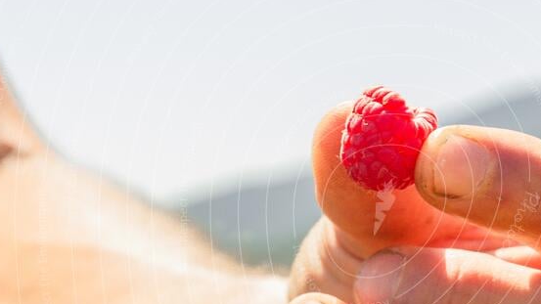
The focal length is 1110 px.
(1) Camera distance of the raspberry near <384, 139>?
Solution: About 0.201 meters.
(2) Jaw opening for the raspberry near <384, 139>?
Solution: About 0.018 meters.
